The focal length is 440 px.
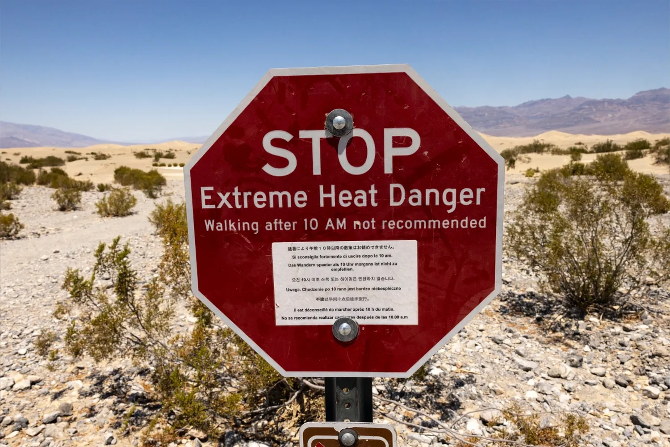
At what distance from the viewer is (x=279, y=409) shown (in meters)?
3.31

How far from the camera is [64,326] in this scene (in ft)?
15.8

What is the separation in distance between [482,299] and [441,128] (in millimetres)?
497

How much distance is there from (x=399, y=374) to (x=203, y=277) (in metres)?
0.65

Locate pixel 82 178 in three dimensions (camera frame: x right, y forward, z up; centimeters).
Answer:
(-1476, 2600, 265)

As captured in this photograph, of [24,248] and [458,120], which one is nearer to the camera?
[458,120]

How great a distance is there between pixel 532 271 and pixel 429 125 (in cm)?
573

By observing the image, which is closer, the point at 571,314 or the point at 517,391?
the point at 517,391

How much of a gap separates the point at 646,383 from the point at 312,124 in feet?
13.2

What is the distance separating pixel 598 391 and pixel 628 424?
0.48 meters

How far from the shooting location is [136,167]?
34.2 metres

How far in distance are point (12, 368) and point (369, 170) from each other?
4.33 metres

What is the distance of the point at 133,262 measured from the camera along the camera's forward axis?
7109 mm

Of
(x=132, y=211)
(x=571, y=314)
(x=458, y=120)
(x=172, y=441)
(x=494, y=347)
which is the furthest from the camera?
(x=132, y=211)

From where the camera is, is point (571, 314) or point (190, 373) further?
point (571, 314)

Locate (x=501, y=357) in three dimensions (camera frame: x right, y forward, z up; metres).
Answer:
(1.56, 4.17, -1.26)

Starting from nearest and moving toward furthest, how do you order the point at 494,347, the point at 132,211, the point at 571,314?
the point at 494,347 < the point at 571,314 < the point at 132,211

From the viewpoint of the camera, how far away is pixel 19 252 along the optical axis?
9.01 metres

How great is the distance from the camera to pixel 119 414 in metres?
3.32

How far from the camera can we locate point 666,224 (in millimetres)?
8742

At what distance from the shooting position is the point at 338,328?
129cm

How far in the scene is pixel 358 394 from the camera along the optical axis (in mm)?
1343

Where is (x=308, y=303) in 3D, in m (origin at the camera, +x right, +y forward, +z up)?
(-0.08, 1.30, -0.24)
